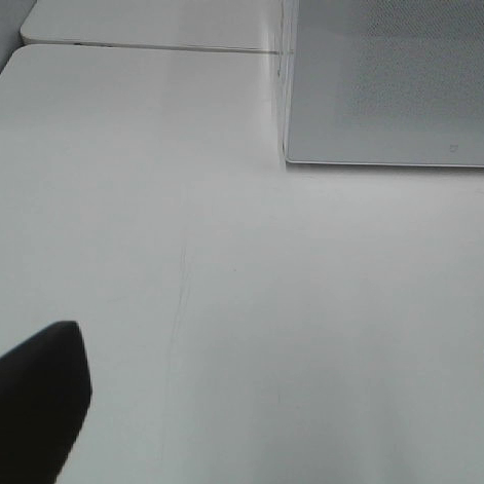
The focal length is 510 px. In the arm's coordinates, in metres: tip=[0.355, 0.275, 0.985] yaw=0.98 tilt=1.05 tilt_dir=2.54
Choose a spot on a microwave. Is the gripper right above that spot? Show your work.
Microwave: at (448, 83)
Spot straight below the gripper: below the image
Error right in the image: about 0.157 m
Error up in the image: about 0.357 m
Image right, in the arm's axes = (cos(yaw), sin(yaw)) = (cos(0.98), sin(0.98)) = (0.557, 0.830)
Image up, in the arm's axes = (-sin(yaw), cos(yaw)) = (-0.830, 0.557)
Move = error right * image right + error up * image up = 0.157 * (0.557, 0.830) + 0.357 * (-0.830, 0.557) = (-0.209, 0.329) m
Target = tip + move = (0.355, 0.275) + (-0.209, 0.329) = (0.146, 0.604) m
Length of the move = sqrt((-0.209)^2 + 0.329^2) = 0.390 m
Lined up (within 0.02 m)? 0.390 >= 0.02, so no
